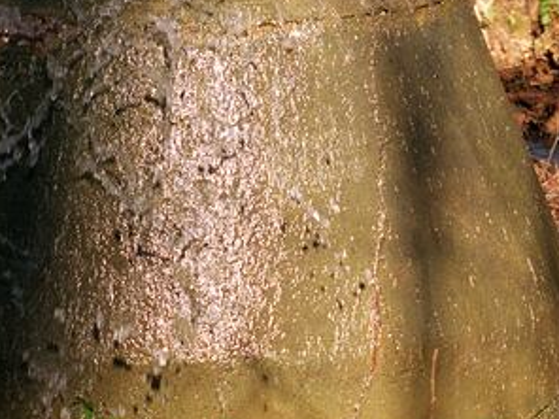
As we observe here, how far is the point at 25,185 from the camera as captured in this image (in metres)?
3.74

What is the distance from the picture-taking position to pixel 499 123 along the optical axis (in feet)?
14.3

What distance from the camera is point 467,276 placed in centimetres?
400

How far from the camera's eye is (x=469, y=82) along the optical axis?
4245 mm

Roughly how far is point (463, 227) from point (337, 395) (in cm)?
58

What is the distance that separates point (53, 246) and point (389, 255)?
2.77ft

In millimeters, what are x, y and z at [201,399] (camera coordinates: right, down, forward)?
(-191, 463, 3717)

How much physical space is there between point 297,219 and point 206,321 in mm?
340

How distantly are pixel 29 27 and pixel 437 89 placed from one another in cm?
110

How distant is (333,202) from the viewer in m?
3.82

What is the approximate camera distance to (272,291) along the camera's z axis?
376cm

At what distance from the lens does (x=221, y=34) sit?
12.3 feet

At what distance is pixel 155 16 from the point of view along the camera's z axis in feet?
12.3

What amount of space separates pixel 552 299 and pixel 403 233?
0.68 m

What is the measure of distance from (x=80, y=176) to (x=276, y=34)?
60cm

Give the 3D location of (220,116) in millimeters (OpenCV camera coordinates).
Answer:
(-147, -232, 3764)

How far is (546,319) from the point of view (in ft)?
14.1

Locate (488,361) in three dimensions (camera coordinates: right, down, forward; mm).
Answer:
(546, 399, 4058)
